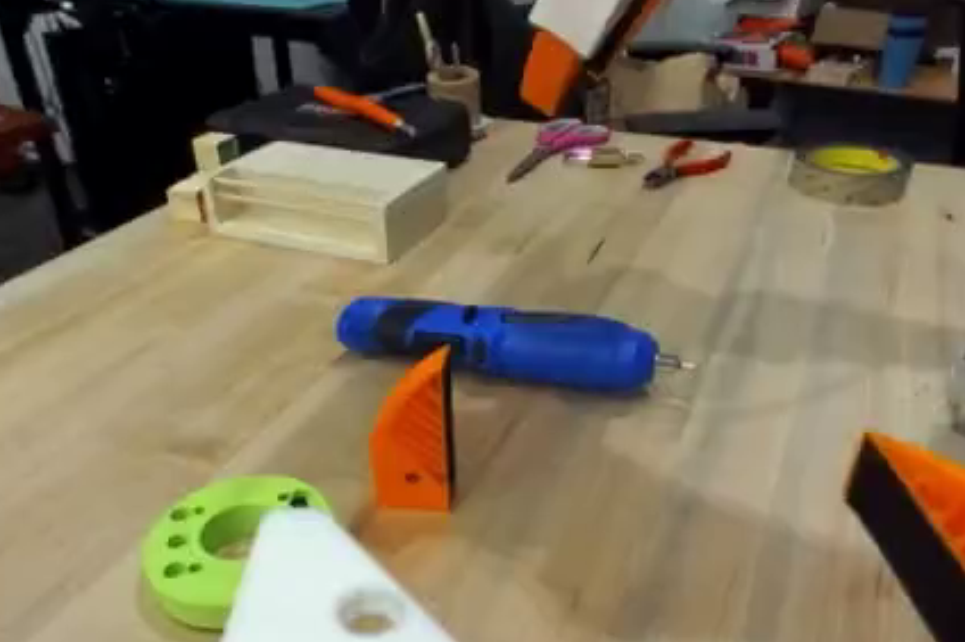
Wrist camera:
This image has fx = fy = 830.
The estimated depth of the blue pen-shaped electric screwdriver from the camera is 0.489 meters.
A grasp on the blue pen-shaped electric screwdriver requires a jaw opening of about 0.041 meters.
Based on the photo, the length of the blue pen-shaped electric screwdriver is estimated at 0.227 meters.
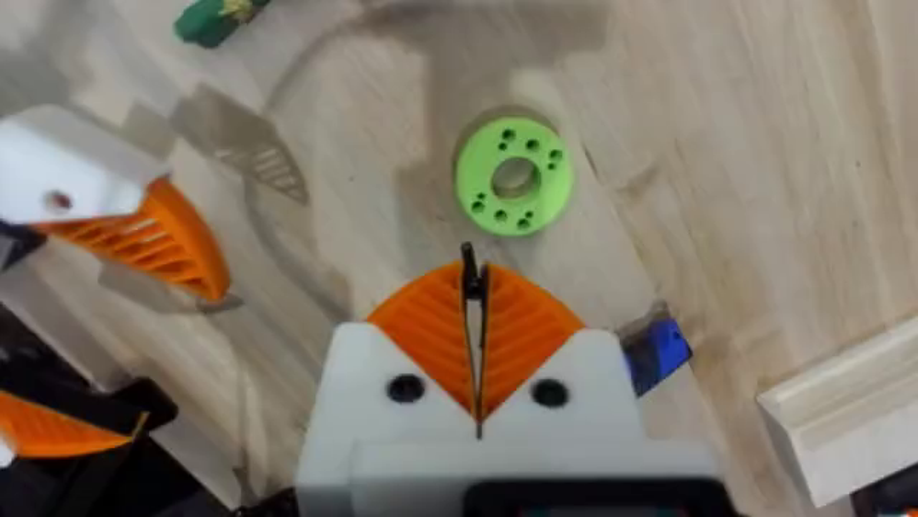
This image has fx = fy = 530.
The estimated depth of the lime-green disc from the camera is 0.378 meters.
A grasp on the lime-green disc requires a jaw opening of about 0.088 meters.
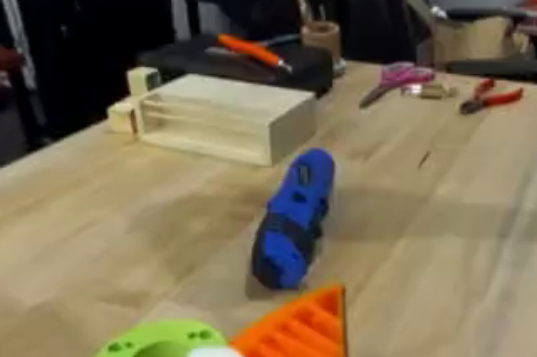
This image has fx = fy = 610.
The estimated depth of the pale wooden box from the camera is 0.707 meters.
